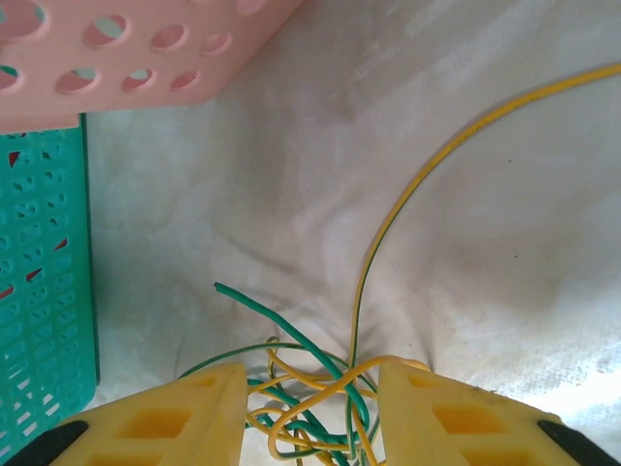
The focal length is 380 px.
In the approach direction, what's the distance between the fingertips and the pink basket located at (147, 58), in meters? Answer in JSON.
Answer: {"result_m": 0.023}
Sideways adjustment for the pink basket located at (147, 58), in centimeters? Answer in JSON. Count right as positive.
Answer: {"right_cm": -3.7}
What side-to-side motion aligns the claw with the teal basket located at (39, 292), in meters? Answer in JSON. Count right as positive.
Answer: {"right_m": -0.122}
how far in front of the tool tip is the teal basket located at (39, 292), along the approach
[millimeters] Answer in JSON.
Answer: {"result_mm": 73}
